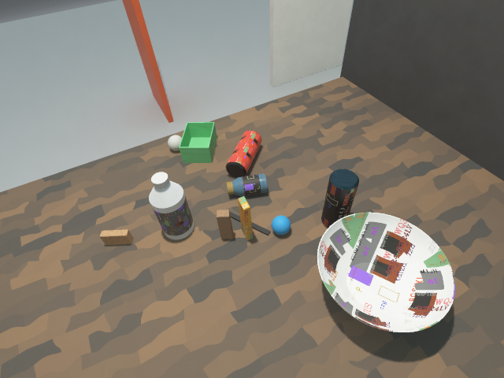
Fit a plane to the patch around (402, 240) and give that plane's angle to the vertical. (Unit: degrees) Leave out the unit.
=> 37
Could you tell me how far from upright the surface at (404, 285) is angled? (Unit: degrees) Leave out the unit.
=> 47
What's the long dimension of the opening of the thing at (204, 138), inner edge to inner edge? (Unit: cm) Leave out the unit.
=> 10.2
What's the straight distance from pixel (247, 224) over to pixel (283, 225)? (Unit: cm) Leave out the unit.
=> 7.3
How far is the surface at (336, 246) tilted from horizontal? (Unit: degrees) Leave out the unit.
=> 51
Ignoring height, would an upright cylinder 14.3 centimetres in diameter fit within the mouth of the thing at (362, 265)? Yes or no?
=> yes
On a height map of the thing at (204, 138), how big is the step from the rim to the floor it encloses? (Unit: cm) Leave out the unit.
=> 5.1
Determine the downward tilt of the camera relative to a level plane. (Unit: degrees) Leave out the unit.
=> 48
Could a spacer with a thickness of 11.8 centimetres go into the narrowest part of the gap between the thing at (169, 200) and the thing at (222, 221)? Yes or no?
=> no
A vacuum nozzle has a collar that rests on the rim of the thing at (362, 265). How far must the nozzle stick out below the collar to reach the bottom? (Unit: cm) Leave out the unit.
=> 7.7
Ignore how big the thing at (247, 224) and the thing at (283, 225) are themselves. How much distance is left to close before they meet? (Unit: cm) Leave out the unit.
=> 4.2
